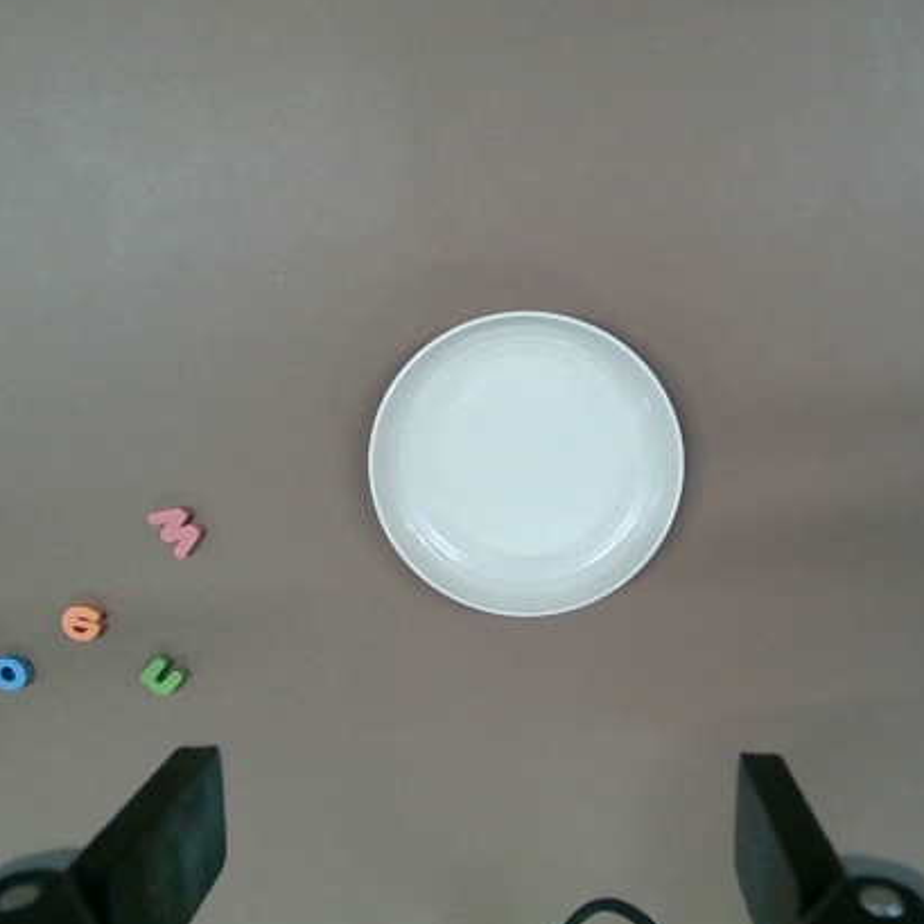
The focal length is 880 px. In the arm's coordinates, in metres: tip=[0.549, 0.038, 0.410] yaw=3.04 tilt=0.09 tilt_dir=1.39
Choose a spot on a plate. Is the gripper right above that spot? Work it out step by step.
Plate: pixel (527, 457)
Where the gripper would land: (526, 417)
Offset right in the picture: about 0.000 m
Offset up in the picture: about -0.026 m
Picture right, in the arm's axes = (cos(yaw), sin(yaw)) = (cos(3.04), sin(3.04)) = (-0.995, 0.101)
Picture up, in the arm's axes = (-sin(yaw), cos(yaw)) = (-0.101, -0.995)
Move = offset right * picture right + offset up * picture up = 0.000 * (-0.995, 0.101) + (-0.026) * (-0.101, -0.995) = (0.003, 0.026) m
Goal = tip + move = (0.549, 0.038) + (0.003, 0.026) = (0.552, 0.064) m
Length of the move = sqrt(0.003^2 + 0.026^2) = 0.026 m
Lined up (within 0.02 m)? 0.026 >= 0.02, so no
